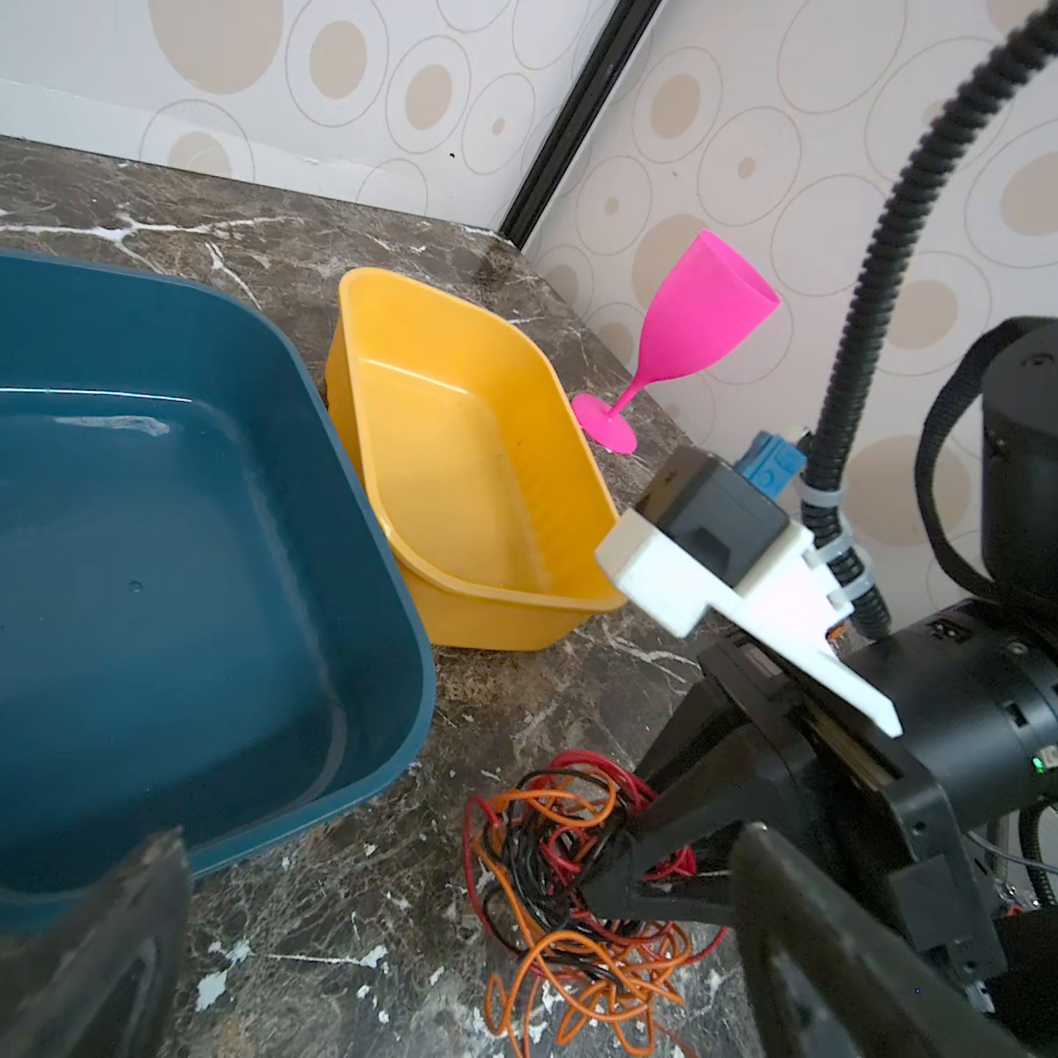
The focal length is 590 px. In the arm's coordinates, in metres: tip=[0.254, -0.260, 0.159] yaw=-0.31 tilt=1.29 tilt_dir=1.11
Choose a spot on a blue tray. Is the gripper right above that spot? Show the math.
Blue tray: pixel (122, 641)
Spot straight below the gripper: (228, 1022)
Gap right in the image ≈ -0.071 m
Gap up in the image ≈ 0.107 m
Image right, in the arm's axes = (cos(yaw), sin(yaw)) = (cos(-0.31), sin(-0.31)) = (0.952, -0.305)
Image up, in the arm's axes = (-sin(yaw), cos(yaw)) = (0.305, 0.952)
Move = gap right × image right + gap up × image up = -0.071 × (0.952, -0.305) + 0.107 × (0.305, 0.952) = (-0.035, 0.124) m
Target = tip + move = (0.254, -0.260) + (-0.035, 0.124) = (0.219, -0.136) m
Distance to move = √((-0.035)² + 0.124²) = 0.129 m
Lined up (within 0.02 m)? 0.129 ≥ 0.02, so no
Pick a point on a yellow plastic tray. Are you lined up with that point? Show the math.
Yellow plastic tray: pixel (469, 453)
Spot straight below the gripper: (228, 1022)
Gap right in the image ≈ 0.085 m
Gap up in the image ≈ 0.304 m
Image right, in the arm's axes = (cos(yaw), sin(yaw)) = (cos(-0.31), sin(-0.31)) = (0.952, -0.305)
Image up, in the arm's axes = (-sin(yaw), cos(yaw)) = (0.305, 0.952)
Move = gap right × image right + gap up × image up = 0.085 × (0.952, -0.305) + 0.304 × (0.305, 0.952) = (0.174, 0.263) m
Target = tip + move = (0.254, -0.260) + (0.174, 0.263) = (0.428, 0.003) m
Distance to move = √(0.174² + 0.263²) = 0.315 m
Lined up (within 0.02 m)? 0.315 ≥ 0.02, so no
